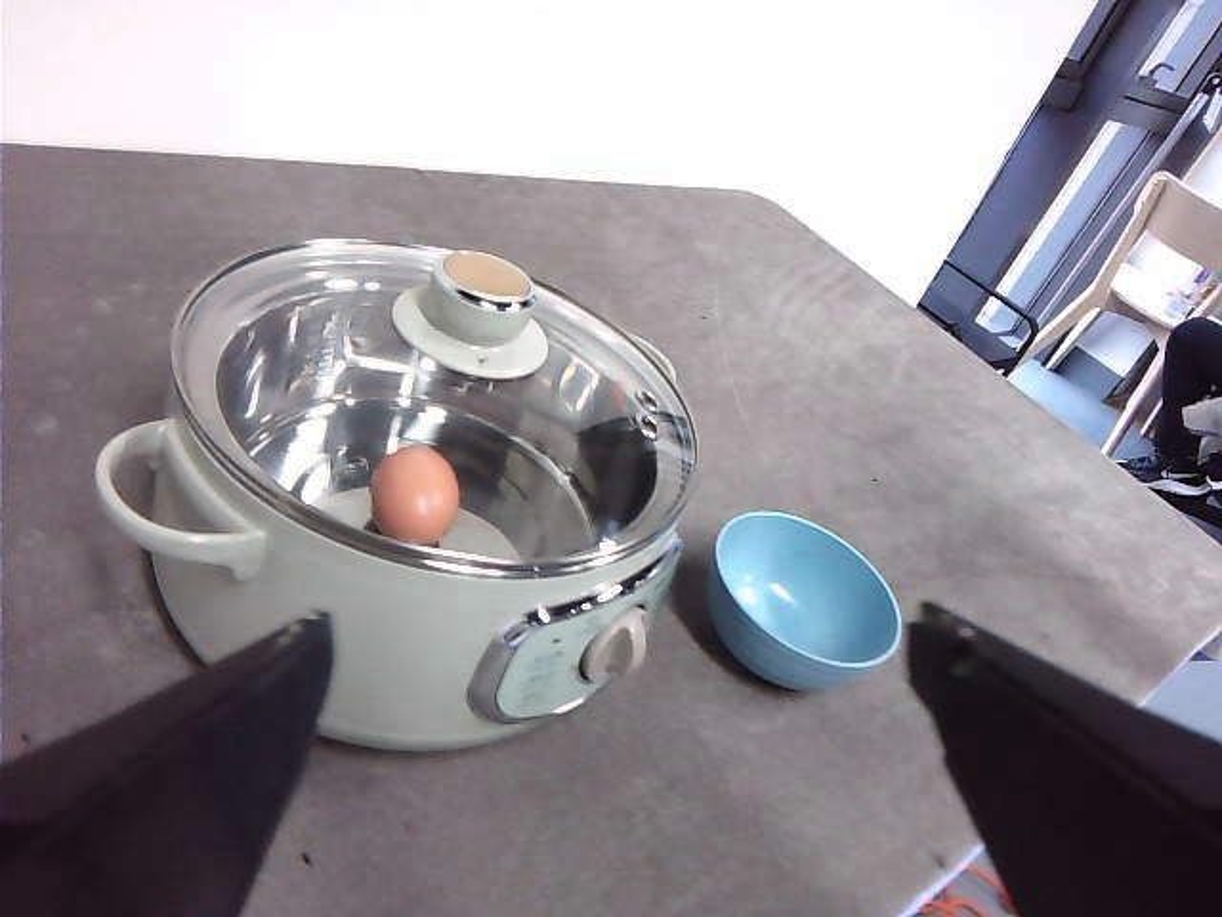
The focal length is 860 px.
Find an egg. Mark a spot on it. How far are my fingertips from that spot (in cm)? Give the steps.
Where the fingertips would meet: at (625, 635), depth ≈ 13.3 cm
Egg: at (413, 488), depth ≈ 41.7 cm
Ahead = object depth - fingertip depth = 41.7 - 13.3 = 28.4 cm
Right of the fingertips ≈ -10.2 cm
Down from the fingertips ≈ -1.3 cm
Distance = sqrt(ahead^2 + right^2 + down^2) = sqrt(28.4^2 + (-10.2)^2 + (-1.3)^2) = 30.2 cm
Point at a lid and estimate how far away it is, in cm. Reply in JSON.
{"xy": [329, 354], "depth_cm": 44.4}
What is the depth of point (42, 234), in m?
0.61
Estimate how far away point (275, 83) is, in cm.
77.8
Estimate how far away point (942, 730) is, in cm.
12.4
